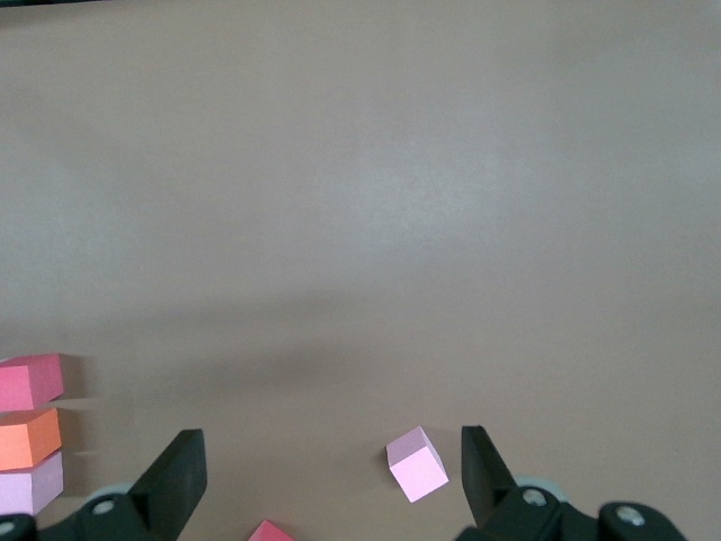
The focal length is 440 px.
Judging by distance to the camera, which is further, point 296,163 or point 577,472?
point 577,472

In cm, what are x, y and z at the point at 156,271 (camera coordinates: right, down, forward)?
(-29.4, -0.2, 61.6)

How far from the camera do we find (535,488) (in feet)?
0.348

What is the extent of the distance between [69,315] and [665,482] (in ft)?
3.010

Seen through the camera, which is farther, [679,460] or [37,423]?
[679,460]

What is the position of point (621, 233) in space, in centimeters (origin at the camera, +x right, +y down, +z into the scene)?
(37.5, -5.6, 62.7)

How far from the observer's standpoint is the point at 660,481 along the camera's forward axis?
2.152ft

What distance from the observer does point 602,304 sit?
2.082 ft

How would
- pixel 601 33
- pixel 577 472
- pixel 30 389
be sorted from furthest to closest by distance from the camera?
pixel 577 472 → pixel 601 33 → pixel 30 389

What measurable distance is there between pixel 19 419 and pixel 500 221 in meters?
0.717

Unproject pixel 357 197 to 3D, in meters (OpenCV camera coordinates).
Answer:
(-0.007, -0.105, 0.616)

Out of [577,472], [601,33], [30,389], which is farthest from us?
[577,472]

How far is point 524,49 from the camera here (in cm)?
60.6

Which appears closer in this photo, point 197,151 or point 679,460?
point 197,151

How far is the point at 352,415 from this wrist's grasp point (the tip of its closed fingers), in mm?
498

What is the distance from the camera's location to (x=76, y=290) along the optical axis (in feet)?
2.020

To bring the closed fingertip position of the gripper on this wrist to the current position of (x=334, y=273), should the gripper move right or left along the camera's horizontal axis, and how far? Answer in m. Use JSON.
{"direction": "left", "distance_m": 0.030}

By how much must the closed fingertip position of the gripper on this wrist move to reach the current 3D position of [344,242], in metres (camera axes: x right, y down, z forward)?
(-0.016, -0.101, 0.456)

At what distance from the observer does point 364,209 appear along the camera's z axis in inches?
24.30

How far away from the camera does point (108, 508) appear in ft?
0.333

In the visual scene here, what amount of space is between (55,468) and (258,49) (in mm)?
659

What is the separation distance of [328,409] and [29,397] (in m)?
0.393

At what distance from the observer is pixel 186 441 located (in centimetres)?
14.4

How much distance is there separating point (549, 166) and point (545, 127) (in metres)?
0.054

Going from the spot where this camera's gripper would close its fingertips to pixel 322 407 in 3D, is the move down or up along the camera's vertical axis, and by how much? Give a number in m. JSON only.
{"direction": "down", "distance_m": 0.138}

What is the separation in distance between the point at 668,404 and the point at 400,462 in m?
0.418

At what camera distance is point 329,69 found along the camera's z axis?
60.2 cm
